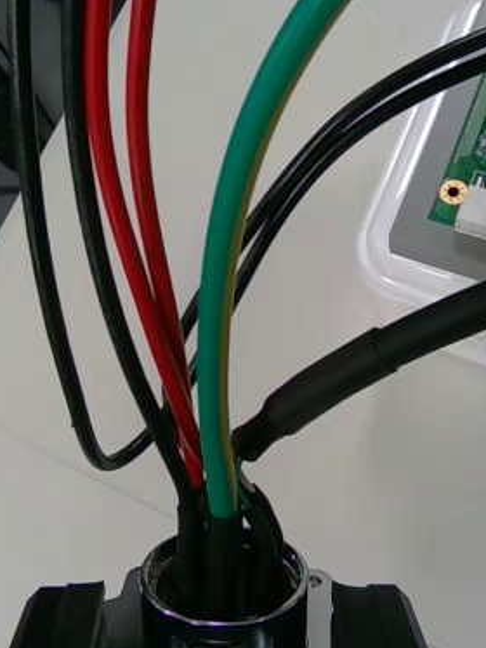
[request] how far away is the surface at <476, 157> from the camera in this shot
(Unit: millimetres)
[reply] It's roughly 223mm from the lens.
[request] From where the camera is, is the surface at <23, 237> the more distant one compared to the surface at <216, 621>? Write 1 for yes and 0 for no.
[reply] 1
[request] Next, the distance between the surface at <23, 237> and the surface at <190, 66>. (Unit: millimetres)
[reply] Somewhere around 160mm.
